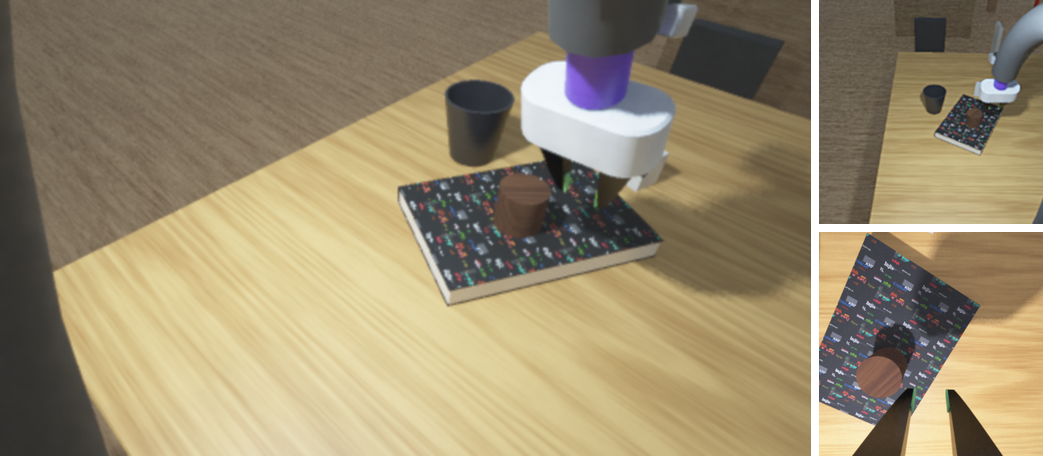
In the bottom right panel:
closer to camera (pixel (836,310) vs the cylinder located at (882,372)) = cylinder located at (882,372)
deeper of pixel (833,451) and pixel (858,260) = pixel (833,451)
depth at pixel (982,275) (centimeters) = 20
depth to pixel (886,321) (centimeters) = 18
